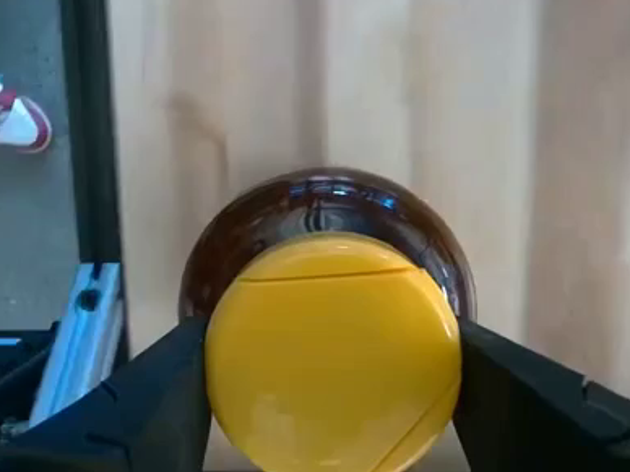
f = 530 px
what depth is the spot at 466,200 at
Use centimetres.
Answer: Roughly 23.9 cm.
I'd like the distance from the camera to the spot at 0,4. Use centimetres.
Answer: Depth: 107.6 cm.
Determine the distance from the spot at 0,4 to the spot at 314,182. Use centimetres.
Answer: It's about 125.1 cm.
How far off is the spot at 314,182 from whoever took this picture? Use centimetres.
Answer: The depth is 12.2 cm.
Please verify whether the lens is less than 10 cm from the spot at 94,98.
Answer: Nope.
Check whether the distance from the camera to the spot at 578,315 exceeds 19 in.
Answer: Nope.
